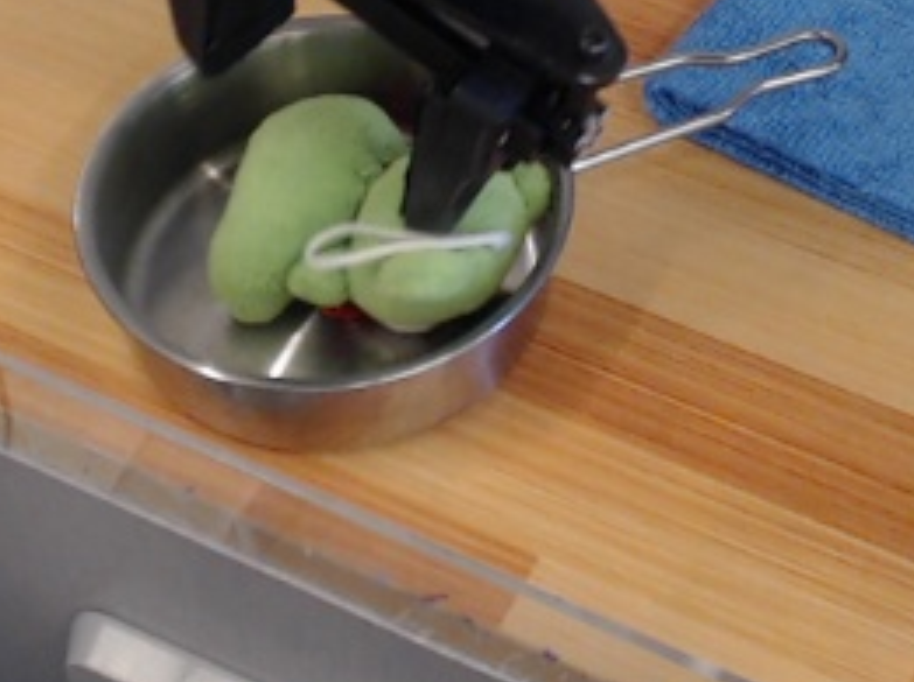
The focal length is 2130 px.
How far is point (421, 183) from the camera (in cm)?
38.9
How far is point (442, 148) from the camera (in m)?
0.376
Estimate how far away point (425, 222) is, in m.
0.399
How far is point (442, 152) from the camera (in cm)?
37.7
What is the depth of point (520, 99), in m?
0.364
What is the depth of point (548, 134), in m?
0.370
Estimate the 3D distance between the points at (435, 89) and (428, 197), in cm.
3.2
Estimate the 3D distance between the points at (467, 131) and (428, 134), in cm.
1.1
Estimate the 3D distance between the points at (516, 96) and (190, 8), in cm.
7.6
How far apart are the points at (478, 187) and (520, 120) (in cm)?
1.6
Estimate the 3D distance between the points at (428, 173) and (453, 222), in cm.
1.4
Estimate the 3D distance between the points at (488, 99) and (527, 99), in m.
0.008
